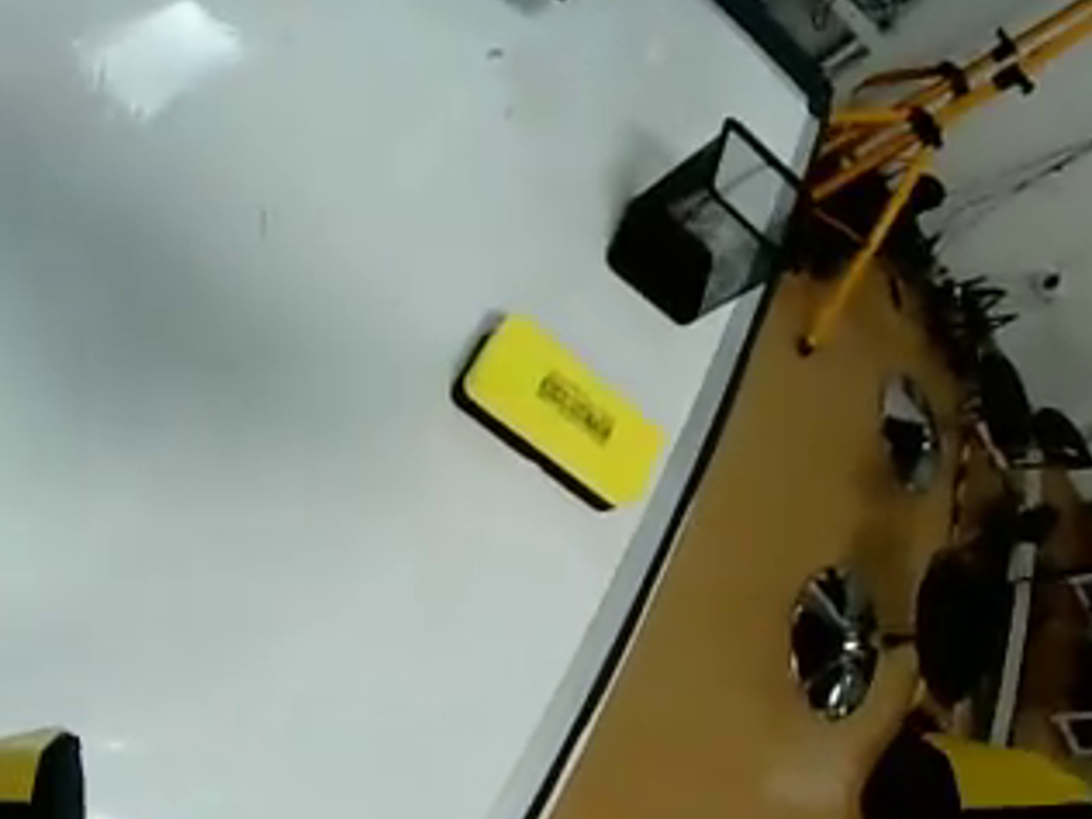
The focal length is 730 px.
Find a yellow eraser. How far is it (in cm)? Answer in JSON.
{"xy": [526, 385], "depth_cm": 35.7}
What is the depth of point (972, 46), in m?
1.712
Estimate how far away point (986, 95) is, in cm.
127.6
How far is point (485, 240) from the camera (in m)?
0.399
